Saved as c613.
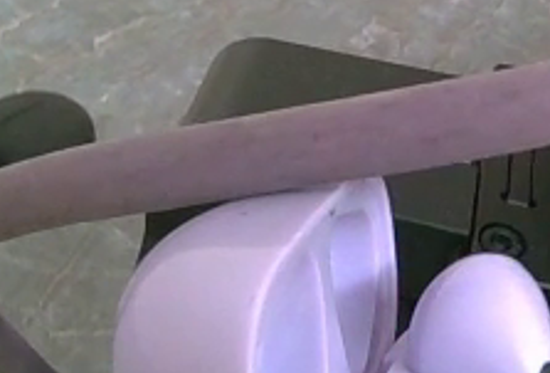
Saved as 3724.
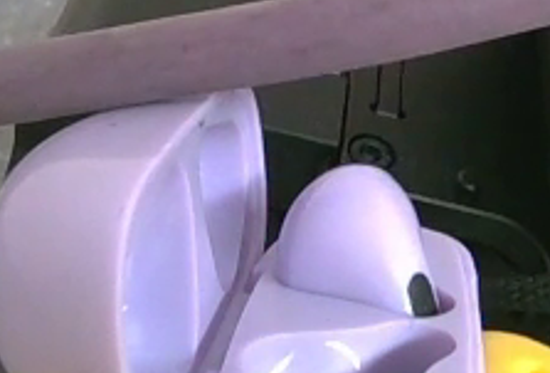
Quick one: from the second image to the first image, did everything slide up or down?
Down.
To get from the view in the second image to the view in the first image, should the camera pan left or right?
Left.
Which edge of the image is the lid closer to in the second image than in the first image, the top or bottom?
Top.
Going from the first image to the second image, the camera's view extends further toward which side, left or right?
Right.
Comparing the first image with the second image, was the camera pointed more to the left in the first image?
Yes.
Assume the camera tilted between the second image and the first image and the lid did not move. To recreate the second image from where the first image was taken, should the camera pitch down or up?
Down.
